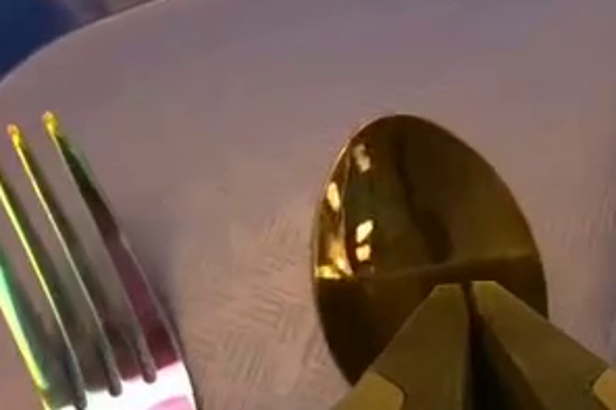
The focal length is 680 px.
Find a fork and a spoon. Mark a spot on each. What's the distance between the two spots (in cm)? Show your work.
Fork: pixel (96, 338), depth ≈ 12.1 cm
Spoon: pixel (421, 219), depth ≈ 11.7 cm
Offset across the image ≈ 6.2 cm
Depth offset = 12.1 − 11.7 = 0.4 cm
Straight-line distance = √(offset across the image² + depth offset²) = √(6.2² + 0.4²) = 6.2 cm
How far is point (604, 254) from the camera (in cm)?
13.3
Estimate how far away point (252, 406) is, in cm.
12.3
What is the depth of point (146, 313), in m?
0.123
